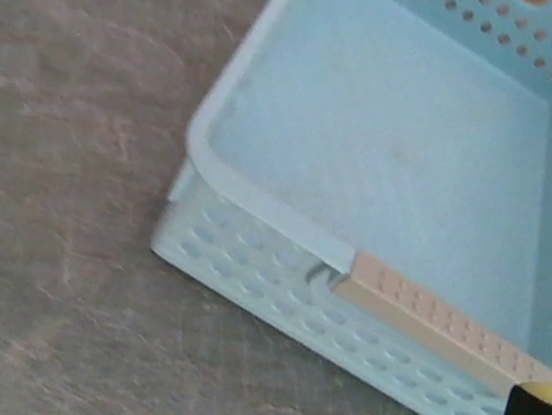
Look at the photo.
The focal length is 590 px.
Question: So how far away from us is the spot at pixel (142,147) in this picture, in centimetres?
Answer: 27.2

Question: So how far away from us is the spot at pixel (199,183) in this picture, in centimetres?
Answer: 19.2

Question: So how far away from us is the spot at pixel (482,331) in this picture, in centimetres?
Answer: 19.3

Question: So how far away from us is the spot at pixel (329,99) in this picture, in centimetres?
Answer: 33.9

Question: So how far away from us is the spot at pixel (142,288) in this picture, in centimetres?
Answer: 23.9

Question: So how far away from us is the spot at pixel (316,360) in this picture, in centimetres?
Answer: 26.0

